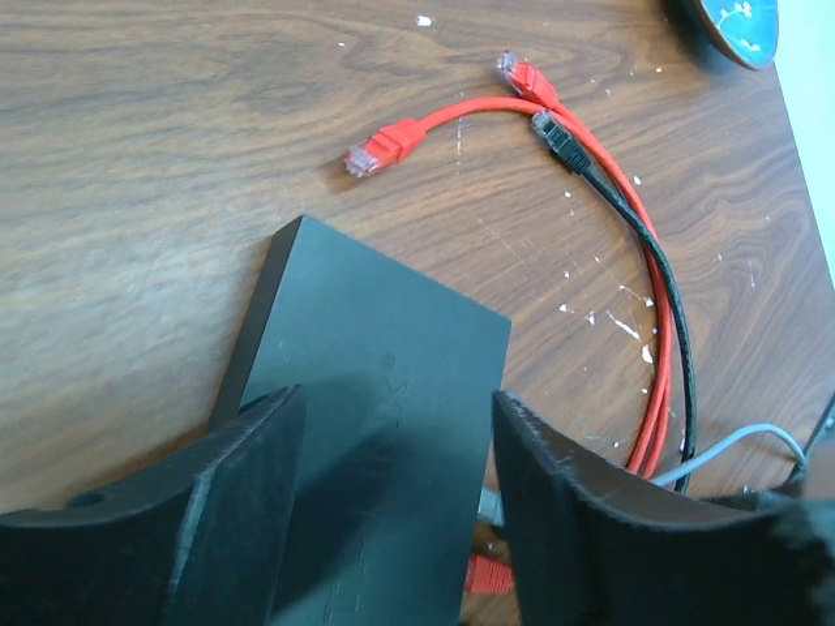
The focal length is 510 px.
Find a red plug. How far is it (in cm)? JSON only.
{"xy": [389, 146], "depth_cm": 20.4}
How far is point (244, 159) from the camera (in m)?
0.180
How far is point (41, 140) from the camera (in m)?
0.144
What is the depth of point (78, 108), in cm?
15.1
